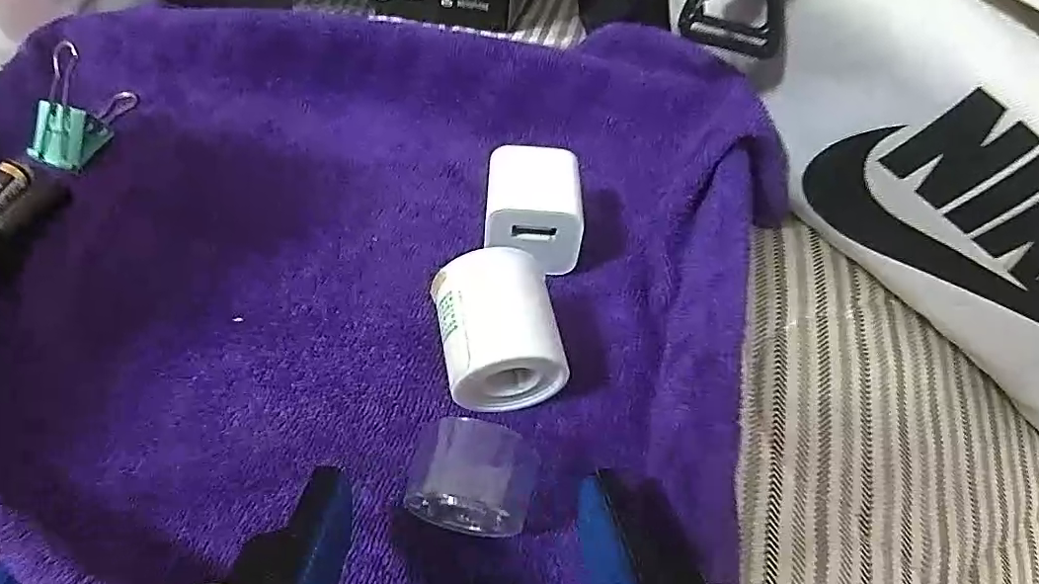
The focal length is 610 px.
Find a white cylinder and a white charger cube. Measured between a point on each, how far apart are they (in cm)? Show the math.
White cylinder: pixel (504, 334), depth ~ 13.7 cm
White charger cube: pixel (533, 208), depth ~ 16.1 cm
Difference in the image plane ~ 3.5 cm
Depth difference = 16.1 - 13.7 = 2.4 cm
Total distance = sqrt(difference in the image plane**2 + depth difference**2) = sqrt(3.5**2 + 2.4**2) = 4.2 cm
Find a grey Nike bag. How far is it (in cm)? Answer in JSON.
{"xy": [947, 101], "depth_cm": 12.0}
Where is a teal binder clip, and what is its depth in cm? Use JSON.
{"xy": [65, 136], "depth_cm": 20.9}
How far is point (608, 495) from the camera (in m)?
0.105
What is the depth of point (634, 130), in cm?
19.2
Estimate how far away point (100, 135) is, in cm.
21.6
